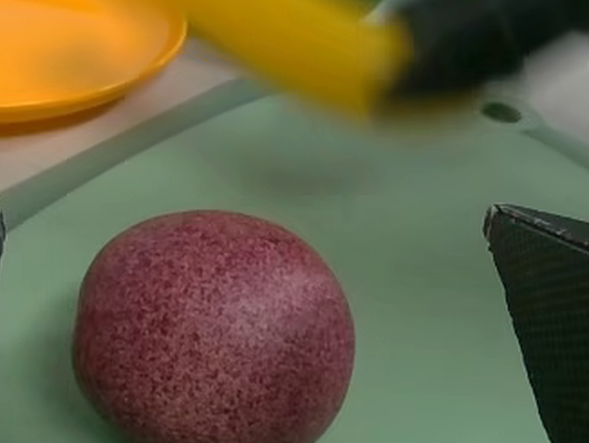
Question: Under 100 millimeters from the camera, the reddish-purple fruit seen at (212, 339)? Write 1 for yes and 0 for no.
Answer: 0

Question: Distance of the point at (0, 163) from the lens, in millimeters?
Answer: around 254 millimeters

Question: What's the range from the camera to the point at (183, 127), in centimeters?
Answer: around 29.7 centimeters

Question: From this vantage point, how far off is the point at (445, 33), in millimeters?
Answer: around 197 millimeters

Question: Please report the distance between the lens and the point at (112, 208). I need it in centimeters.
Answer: around 24.1 centimeters

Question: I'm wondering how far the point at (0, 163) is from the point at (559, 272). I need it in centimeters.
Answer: around 21.9 centimeters

